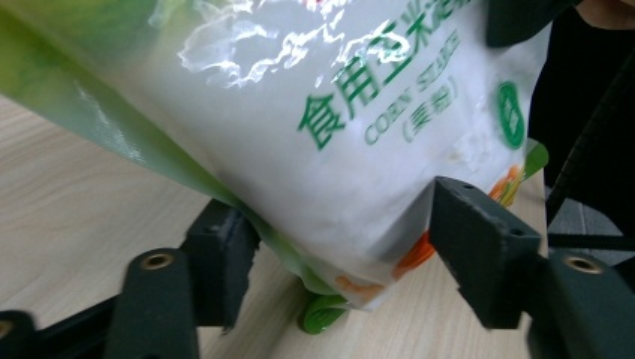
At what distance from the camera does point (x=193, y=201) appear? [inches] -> The depth of point (x=193, y=201) is 6.6 inches.
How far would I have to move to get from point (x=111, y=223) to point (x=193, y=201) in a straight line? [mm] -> Straight-line distance, point (x=111, y=223) to point (x=193, y=201): 38 millimeters.
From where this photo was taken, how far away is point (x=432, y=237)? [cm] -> Measured from the camera, point (x=432, y=237) is 9.6 centimeters away.
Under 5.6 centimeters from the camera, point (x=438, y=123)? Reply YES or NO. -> NO.
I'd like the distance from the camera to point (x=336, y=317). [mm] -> The estimated depth of point (x=336, y=317) from the camera is 151 millimeters.
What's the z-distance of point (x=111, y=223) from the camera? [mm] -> The distance from the camera to point (x=111, y=223) is 148 millimeters.
